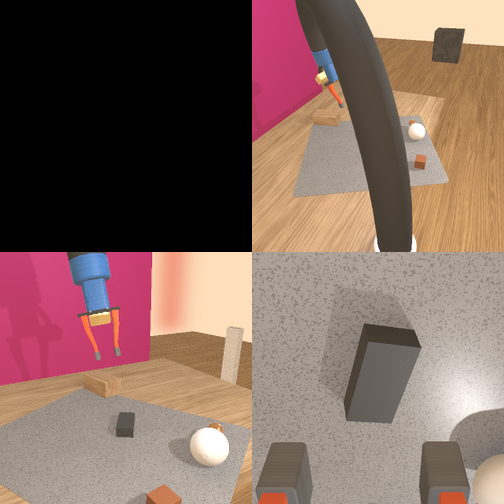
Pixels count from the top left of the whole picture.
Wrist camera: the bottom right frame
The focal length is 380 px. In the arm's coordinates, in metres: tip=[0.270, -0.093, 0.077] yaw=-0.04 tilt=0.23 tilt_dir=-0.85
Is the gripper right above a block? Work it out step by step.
Block: at (380, 373)
Going straight down, the gripper lands at: (331, 267)
Offset right in the picture ≈ 0.022 m
Offset up in the picture ≈ -0.060 m
Picture right, in the arm's axes = (cos(yaw), sin(yaw)) = (cos(-0.04), sin(-0.04)) = (0.999, -0.040)
Picture up, in the arm's axes = (-sin(yaw), cos(yaw)) = (0.040, 0.999)
Move = offset right * picture right + offset up * picture up = 0.022 * (0.999, -0.040) + (-0.060) * (0.040, 0.999) = (0.020, -0.061) m
Target = tip + move = (0.270, -0.093) + (0.020, -0.061) = (0.290, -0.154) m
Distance to move = sqrt(0.020^2 + (-0.061)^2) = 0.064 m
Lined up (within 0.02 m)? 0.064 >= 0.02, so no
